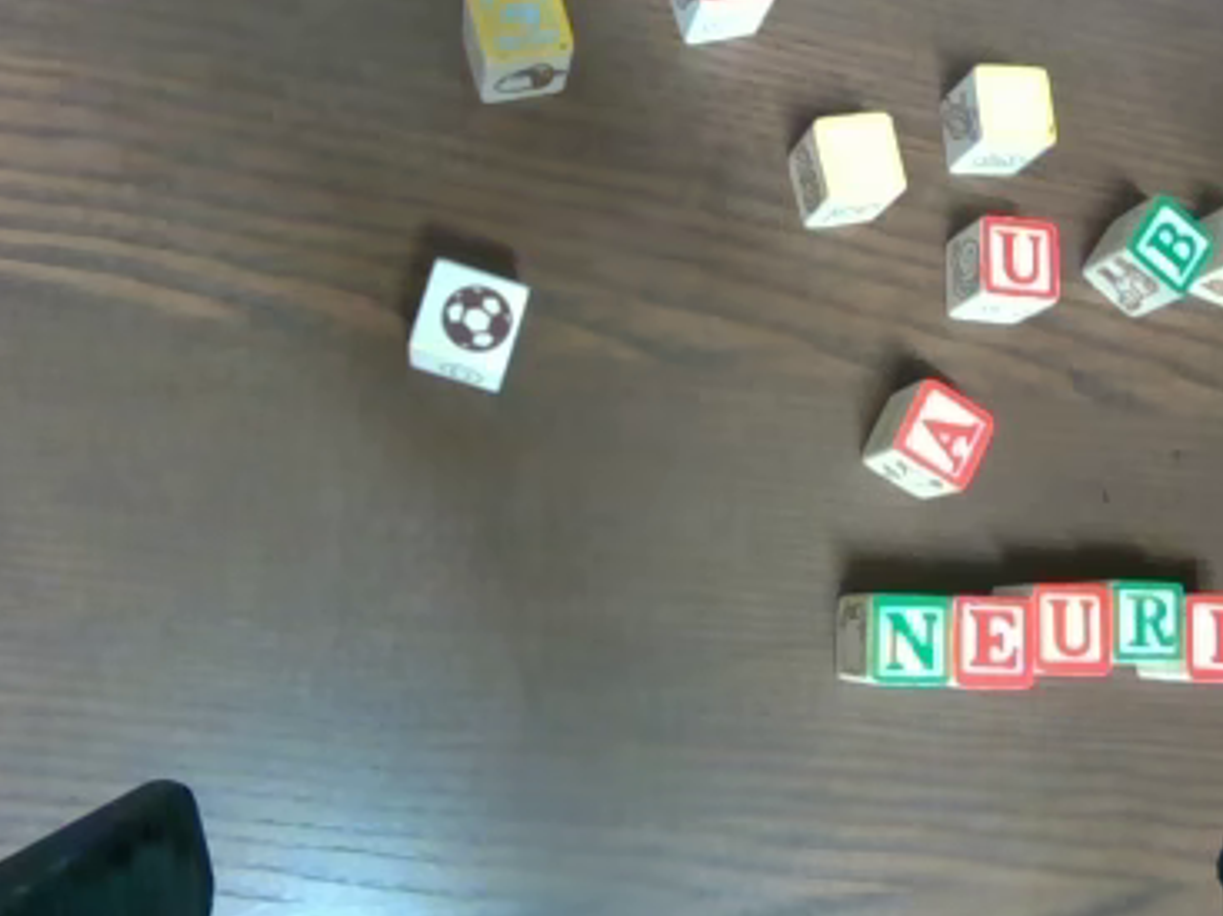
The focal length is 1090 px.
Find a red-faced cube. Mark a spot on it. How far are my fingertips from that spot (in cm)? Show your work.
Where the fingertips would meet: at (696, 848), depth ≈ 9.5 cm
Red-faced cube: at (1008, 248), depth ≈ 38.8 cm
Ahead = object depth - fingertip depth = 38.8 - 9.5 = 29.3 cm
Right of the fingertips ≈ 10.9 cm
Down from the fingertips ≈ -11.2 cm
Distance = sqrt(ahead^2 + right^2 + down^2) = sqrt(29.3^2 + 10.9^2 + (-11.2)^2) = 33.2 cm
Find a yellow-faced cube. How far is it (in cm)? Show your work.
Pixel: (844, 161)
Opposite edges: (795, 178), (900, 160)
Size in the image = sqrt((900 - 795)^2 + (178 - 160)^2) = 107 px
Actual size ≈ 3.7 cm
Distance = focal length * actual size / size in the image = 1090 * 3.7 / 107 = 37.7 cm
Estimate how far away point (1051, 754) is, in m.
0.396
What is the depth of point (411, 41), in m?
0.374
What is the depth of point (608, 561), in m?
0.366
